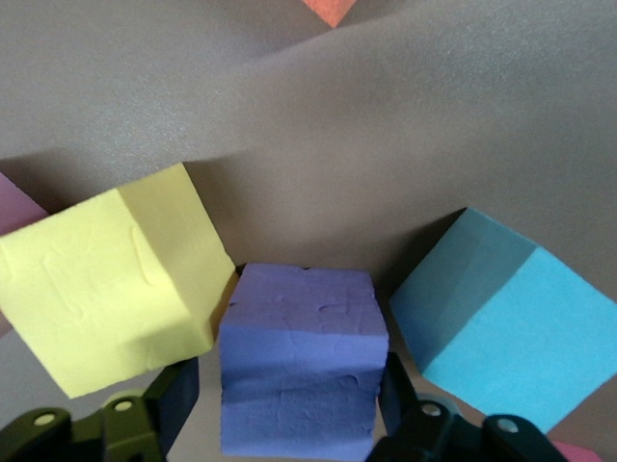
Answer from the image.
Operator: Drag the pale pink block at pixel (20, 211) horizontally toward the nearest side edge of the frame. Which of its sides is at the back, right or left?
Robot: Right
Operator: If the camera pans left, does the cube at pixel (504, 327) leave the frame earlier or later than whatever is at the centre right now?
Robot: Earlier
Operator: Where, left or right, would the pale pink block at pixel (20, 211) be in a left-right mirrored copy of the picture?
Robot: Right
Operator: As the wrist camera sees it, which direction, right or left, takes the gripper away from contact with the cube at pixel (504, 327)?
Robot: Left
